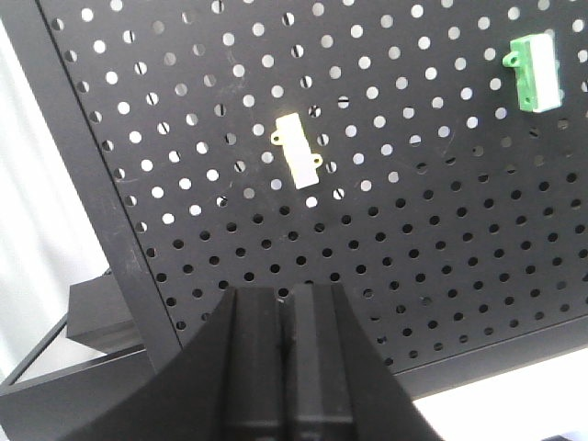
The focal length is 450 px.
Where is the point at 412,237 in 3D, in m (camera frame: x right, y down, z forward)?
(0.071, 0.021, 0.254)

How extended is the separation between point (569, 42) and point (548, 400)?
7.82 inches

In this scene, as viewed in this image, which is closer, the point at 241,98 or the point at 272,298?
the point at 272,298

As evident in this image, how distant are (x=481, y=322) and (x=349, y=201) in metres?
0.11

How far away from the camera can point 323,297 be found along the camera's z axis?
4.05 inches

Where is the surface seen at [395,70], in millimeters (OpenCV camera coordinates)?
(57, -66, 232)

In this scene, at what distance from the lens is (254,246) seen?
0.25 meters

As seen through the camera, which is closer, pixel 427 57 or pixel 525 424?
pixel 427 57

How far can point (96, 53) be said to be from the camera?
8.91 inches

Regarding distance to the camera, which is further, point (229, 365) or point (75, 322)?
point (75, 322)

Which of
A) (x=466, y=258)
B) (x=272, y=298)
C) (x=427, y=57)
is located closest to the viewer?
(x=272, y=298)

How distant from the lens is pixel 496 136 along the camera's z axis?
24.2cm

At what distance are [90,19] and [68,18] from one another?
1.0cm

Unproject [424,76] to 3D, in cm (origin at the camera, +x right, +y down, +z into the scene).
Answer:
(7.2, -6.3, 23.3)

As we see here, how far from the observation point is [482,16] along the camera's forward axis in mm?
229

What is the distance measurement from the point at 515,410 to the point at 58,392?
0.942ft

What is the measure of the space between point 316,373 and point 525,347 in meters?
0.25

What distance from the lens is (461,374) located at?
0.905 feet

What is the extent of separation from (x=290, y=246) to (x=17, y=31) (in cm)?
17.5

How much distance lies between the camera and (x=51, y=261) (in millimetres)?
989

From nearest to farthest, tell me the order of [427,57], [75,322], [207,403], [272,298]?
1. [207,403]
2. [272,298]
3. [427,57]
4. [75,322]

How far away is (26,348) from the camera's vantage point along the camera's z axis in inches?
40.46

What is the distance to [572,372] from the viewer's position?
270mm
